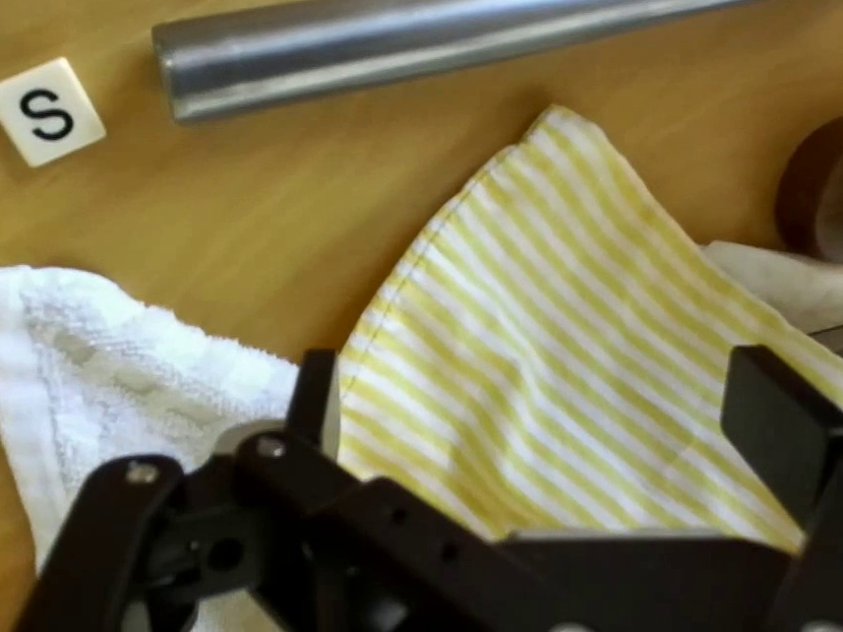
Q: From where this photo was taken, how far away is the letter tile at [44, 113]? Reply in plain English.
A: The camera is separated from the letter tile at [44, 113] by 15.9 centimeters.
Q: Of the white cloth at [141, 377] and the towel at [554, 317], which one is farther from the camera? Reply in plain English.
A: Between the towel at [554, 317] and the white cloth at [141, 377], the one lying at greater depth is the towel.
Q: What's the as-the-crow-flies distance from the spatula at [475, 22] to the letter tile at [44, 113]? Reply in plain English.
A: Measured point to point, the spatula at [475, 22] and the letter tile at [44, 113] are 9.7 centimeters apart.
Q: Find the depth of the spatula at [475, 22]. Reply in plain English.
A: The spatula at [475, 22] appears at a camera distance of 16.2 centimeters.
